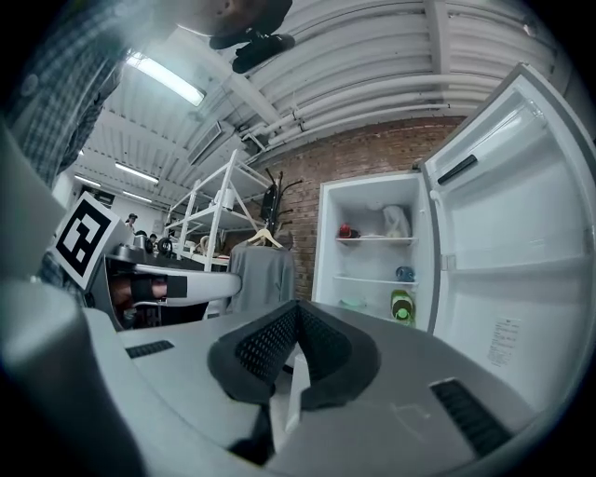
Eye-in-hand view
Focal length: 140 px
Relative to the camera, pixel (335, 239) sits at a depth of 0.74 m.
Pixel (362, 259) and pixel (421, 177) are 0.61 m apart.
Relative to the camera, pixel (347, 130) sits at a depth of 1.34 m.
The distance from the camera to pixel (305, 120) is 1.32 m.
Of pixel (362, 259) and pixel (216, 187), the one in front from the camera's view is pixel (362, 259).
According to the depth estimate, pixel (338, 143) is 1.38 m from the camera.
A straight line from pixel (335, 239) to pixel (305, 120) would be 1.46 m long.
